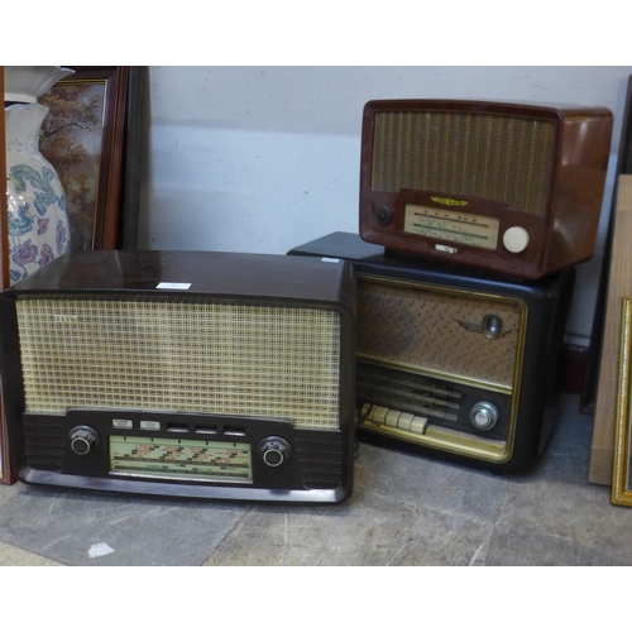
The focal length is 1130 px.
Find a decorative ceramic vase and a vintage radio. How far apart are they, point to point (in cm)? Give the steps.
Decorative ceramic vase: at (33, 178), depth ≈ 198.4 cm
Vintage radio: at (453, 357), depth ≈ 192.2 cm
Gap in the image plane ≈ 79.4 cm
Depth gap = 198.4 - 192.2 = 6.2 cm
Distance = √(gap in the image plane² + depth gap²) = √(79.4² + 6.2²) = 79.6 cm
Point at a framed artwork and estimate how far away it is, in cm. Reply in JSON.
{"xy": [89, 149], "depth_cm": 235.0}
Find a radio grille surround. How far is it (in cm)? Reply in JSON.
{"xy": [181, 358], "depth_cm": 175.5}
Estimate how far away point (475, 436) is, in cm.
195.0
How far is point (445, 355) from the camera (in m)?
1.93
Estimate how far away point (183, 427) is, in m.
1.80
